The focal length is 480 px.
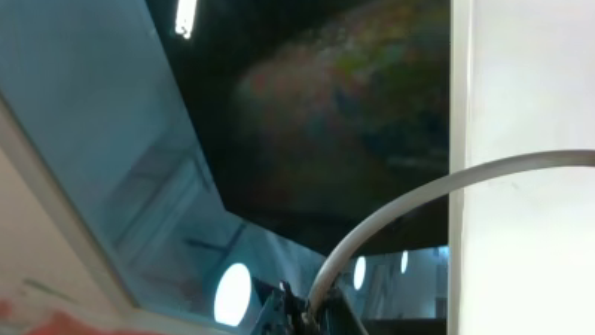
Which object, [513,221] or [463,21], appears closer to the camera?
[463,21]

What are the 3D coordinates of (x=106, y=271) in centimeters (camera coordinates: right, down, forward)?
(-54.1, 29.3, 136.8)

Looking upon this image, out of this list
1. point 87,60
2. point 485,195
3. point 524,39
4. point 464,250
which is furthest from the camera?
point 87,60

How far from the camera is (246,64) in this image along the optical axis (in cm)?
81.8

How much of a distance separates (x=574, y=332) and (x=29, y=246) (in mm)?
1348

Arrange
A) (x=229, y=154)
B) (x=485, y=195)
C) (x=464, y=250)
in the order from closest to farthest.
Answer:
(x=485, y=195), (x=464, y=250), (x=229, y=154)

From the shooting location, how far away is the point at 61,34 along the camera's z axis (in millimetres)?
1105

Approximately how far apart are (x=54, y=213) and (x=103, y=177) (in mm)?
150

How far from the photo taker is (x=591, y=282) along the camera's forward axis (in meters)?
0.688

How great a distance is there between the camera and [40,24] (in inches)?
41.70

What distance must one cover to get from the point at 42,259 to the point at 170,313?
1.322 feet

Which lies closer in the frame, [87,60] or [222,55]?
[222,55]

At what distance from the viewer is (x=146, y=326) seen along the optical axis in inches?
56.38

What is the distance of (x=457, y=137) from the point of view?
0.619m

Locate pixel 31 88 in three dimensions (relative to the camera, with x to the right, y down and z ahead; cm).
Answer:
(-60.2, -17.9, 107.7)

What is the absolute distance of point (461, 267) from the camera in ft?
2.543

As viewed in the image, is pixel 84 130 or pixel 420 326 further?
pixel 84 130

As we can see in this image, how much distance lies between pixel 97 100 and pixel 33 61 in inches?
7.51

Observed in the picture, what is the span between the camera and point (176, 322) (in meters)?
1.427

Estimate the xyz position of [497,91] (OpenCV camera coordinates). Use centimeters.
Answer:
(22.8, -8.7, 54.9)

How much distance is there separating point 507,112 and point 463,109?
0.050 meters

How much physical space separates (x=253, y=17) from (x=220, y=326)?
94.9cm

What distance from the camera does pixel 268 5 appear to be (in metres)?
0.741
